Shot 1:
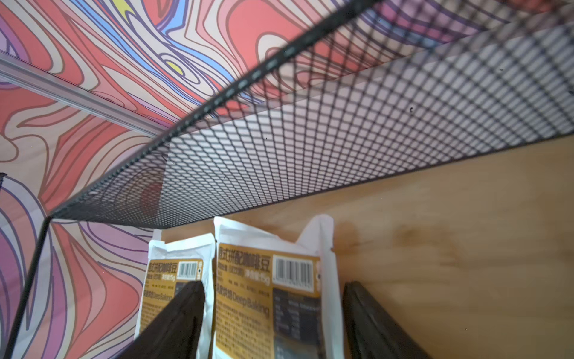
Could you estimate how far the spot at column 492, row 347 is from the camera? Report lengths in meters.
0.072 metres
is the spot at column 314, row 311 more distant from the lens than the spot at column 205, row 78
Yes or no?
No
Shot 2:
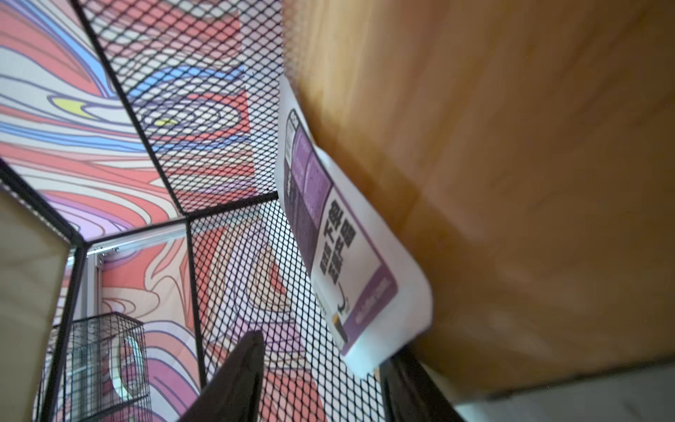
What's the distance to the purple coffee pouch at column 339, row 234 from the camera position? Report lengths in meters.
0.099 metres
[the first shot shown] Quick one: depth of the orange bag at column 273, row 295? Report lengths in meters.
0.097 metres
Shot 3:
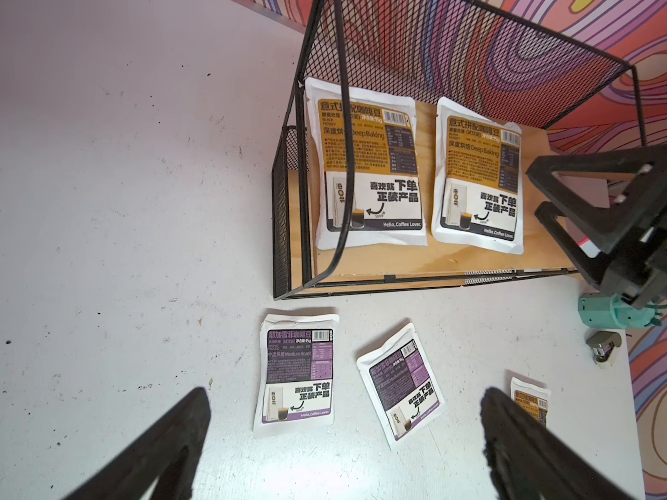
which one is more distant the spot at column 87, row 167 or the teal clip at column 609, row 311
The teal clip at column 609, row 311
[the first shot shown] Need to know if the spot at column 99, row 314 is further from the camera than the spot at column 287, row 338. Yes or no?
Yes
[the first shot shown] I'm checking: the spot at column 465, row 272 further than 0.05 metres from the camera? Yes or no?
Yes
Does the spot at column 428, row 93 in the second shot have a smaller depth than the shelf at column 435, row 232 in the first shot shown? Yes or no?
Yes
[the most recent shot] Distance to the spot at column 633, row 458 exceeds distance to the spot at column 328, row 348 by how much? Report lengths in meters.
0.163 metres
